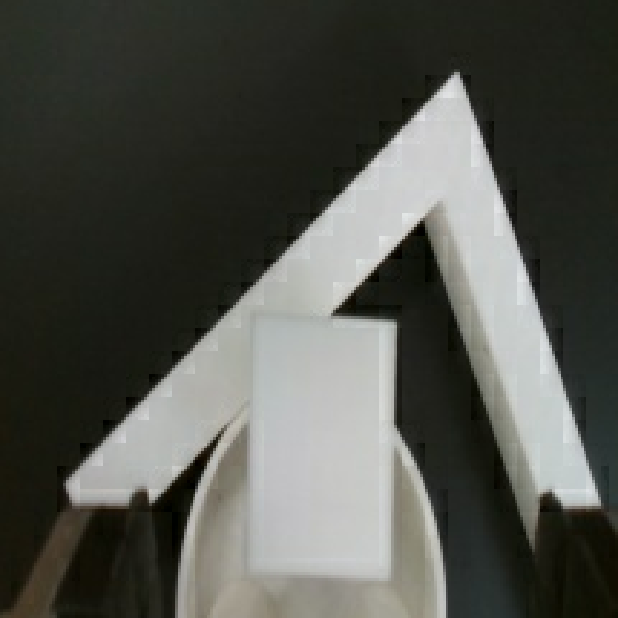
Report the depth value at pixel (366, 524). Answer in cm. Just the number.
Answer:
10.2
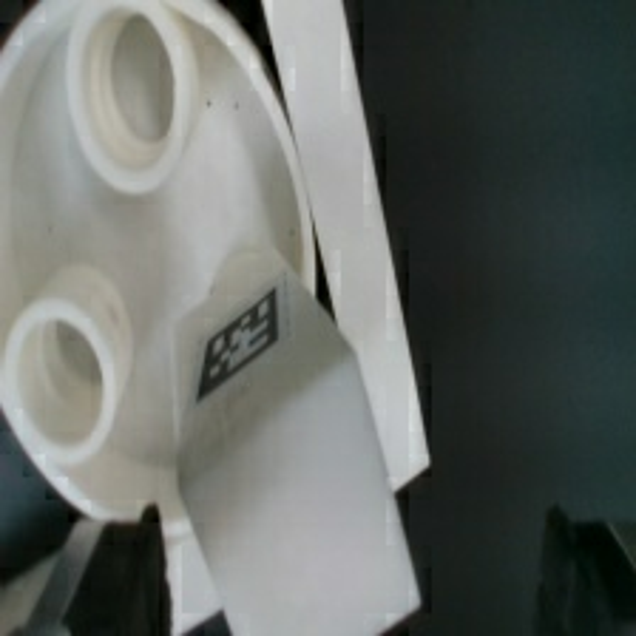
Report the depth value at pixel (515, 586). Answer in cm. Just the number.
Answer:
21.1
